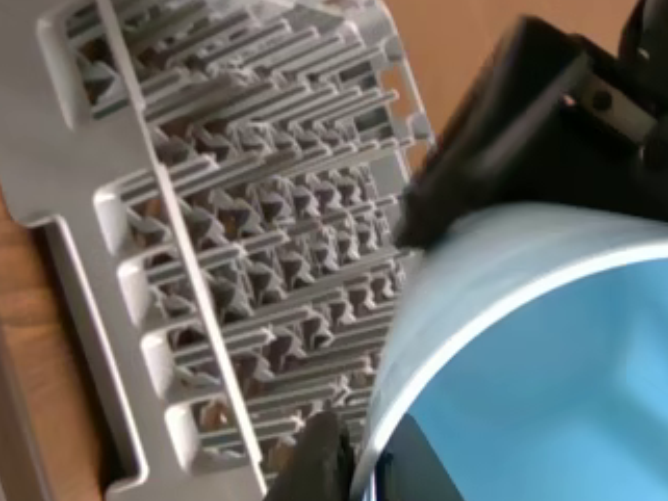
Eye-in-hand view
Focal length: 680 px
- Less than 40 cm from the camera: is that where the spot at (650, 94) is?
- yes
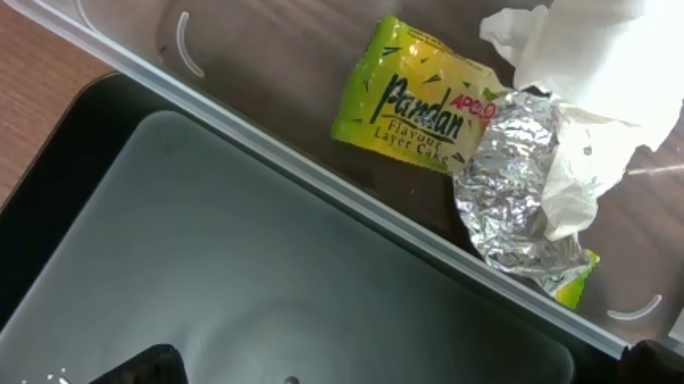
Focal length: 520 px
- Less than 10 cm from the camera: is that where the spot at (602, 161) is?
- no
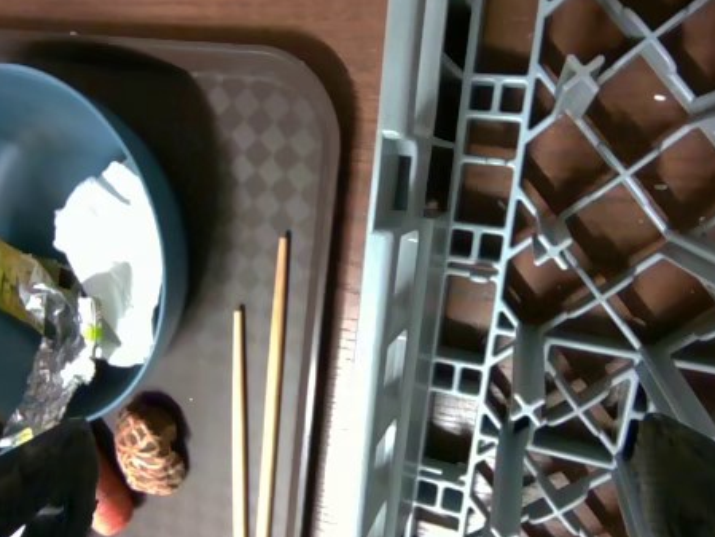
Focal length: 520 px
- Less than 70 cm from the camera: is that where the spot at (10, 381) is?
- yes
